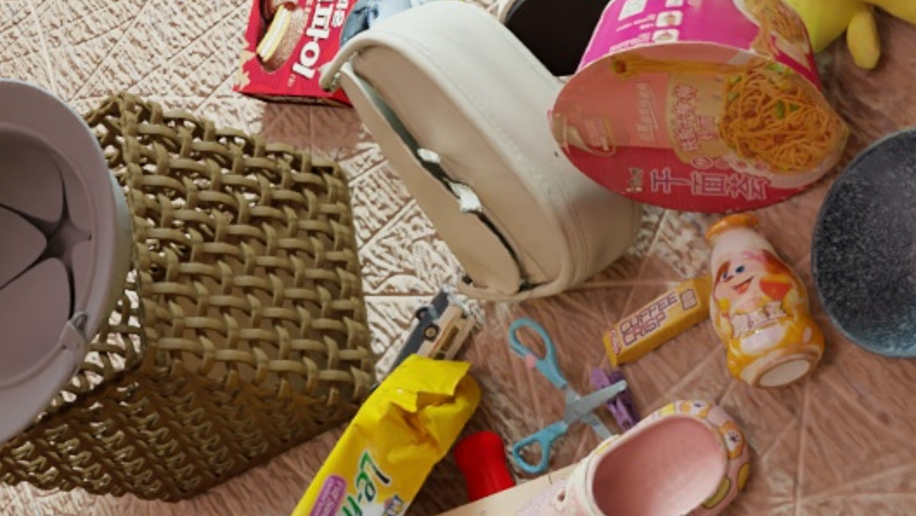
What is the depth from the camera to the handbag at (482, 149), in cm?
108.7
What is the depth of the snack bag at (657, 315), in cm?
106.9
